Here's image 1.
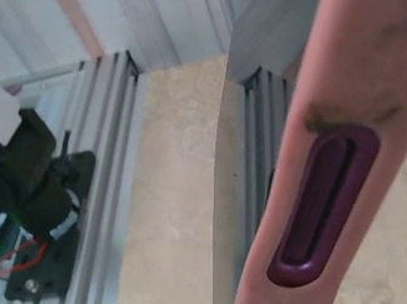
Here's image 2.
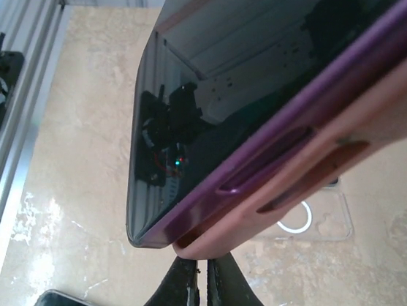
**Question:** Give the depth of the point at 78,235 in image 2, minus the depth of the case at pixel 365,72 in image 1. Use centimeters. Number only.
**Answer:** 31.9

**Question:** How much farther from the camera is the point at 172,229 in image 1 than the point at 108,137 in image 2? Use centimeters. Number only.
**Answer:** 7.4

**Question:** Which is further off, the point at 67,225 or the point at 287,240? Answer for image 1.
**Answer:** point at 67,225

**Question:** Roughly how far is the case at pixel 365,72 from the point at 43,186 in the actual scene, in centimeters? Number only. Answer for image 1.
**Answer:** 51.5

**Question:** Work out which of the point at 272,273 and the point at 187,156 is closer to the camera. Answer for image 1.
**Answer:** point at 272,273

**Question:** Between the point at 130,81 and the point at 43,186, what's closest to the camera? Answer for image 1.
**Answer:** point at 43,186

